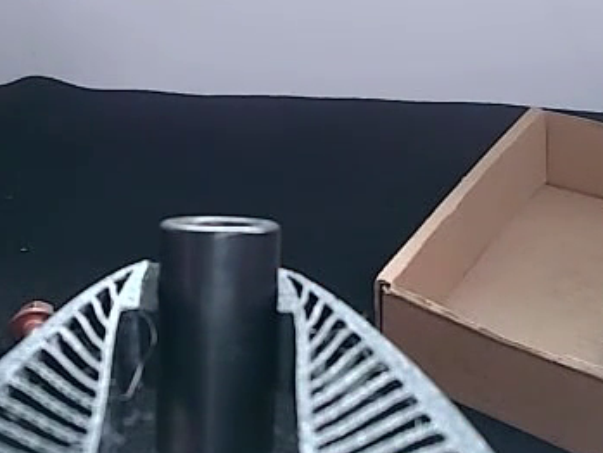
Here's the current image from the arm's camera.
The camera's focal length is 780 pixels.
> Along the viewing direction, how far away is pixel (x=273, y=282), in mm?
That's 125 mm.
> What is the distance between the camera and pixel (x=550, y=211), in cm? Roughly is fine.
The camera is 36 cm from pixel (x=550, y=211).
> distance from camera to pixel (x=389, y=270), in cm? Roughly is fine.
Depth: 27 cm.
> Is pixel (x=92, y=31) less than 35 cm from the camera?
No.
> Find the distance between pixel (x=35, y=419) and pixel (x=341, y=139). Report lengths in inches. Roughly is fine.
~14 in
